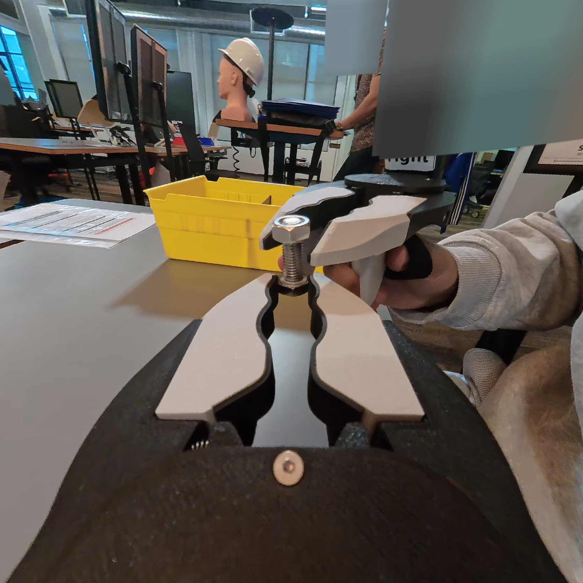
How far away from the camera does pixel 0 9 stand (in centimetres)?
496.7

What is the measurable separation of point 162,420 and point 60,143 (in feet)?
9.46

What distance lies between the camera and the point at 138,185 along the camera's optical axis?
9.956 ft

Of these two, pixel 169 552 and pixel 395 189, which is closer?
pixel 169 552

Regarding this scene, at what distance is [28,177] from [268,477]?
2.76 meters

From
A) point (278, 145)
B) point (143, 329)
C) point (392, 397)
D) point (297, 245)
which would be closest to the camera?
point (392, 397)

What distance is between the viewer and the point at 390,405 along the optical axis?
0.07 meters

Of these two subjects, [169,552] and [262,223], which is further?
[262,223]

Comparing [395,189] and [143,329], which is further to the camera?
[143,329]

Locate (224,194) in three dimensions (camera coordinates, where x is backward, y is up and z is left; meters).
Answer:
(-0.537, 0.203, 0.139)

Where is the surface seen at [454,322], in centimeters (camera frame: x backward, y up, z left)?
(-24.5, -2.9, -15.6)

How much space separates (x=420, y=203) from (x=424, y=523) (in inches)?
5.59

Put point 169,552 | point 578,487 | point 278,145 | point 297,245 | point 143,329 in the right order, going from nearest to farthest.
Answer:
point 169,552 < point 297,245 < point 578,487 < point 143,329 < point 278,145

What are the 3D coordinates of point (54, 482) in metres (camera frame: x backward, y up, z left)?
(-0.147, -0.109, 0.135)

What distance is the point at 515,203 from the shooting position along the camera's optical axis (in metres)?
2.35

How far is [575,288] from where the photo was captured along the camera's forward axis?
238 millimetres

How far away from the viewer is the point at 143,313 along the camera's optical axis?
28.8 centimetres

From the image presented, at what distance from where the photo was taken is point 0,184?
6.334ft

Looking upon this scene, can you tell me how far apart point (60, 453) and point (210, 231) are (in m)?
0.29

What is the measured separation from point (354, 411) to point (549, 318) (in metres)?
0.31

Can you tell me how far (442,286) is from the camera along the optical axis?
0.21 metres

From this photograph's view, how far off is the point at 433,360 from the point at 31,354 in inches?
59.04

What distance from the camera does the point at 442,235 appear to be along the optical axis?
10.584 ft
